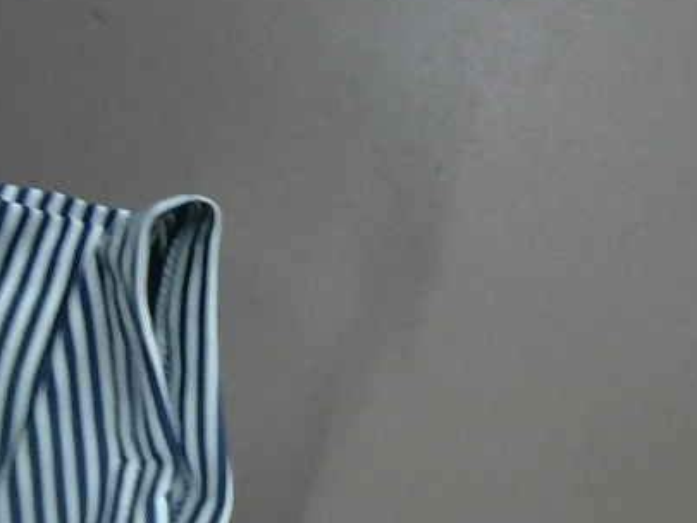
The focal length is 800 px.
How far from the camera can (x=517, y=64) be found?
0.26 metres

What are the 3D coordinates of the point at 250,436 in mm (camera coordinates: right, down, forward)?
(-30, 53, 238)

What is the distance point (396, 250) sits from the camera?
0.827 feet

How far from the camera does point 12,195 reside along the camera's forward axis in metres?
0.23

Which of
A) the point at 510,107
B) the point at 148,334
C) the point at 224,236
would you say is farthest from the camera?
the point at 510,107

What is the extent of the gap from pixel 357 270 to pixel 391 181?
0.03 meters

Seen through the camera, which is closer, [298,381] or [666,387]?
[298,381]

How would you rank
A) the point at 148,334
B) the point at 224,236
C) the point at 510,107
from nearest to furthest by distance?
the point at 148,334
the point at 224,236
the point at 510,107

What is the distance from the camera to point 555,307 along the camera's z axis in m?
0.26

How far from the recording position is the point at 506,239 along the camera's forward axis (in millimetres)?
261

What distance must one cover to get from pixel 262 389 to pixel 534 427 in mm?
91

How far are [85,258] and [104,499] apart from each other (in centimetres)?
6.7

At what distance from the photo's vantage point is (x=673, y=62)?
0.28 metres

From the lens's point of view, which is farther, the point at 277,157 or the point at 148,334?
the point at 277,157

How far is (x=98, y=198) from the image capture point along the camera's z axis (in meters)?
0.23

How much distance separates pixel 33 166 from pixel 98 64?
3.5 centimetres

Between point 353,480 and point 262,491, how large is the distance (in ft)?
0.09

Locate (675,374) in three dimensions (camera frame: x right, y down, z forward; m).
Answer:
(0.112, 0.039, 0.272)

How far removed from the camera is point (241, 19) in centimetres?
24.5

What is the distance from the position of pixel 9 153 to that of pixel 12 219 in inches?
0.82

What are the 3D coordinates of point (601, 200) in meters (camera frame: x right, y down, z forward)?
(0.085, -0.020, 0.269)

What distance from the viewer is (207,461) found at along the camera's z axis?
22.2cm

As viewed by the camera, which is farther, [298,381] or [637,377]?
[637,377]
